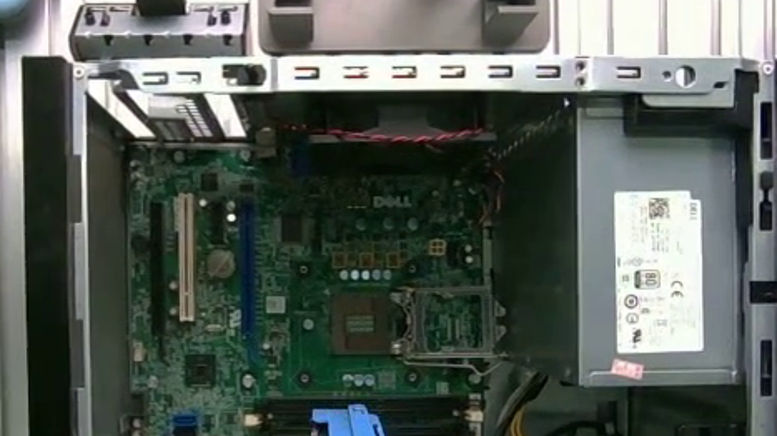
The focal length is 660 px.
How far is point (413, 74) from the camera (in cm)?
29.7
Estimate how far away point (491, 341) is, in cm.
43.4
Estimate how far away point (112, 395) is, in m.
0.419
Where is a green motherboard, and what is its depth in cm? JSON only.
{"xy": [308, 278], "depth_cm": 45.4}
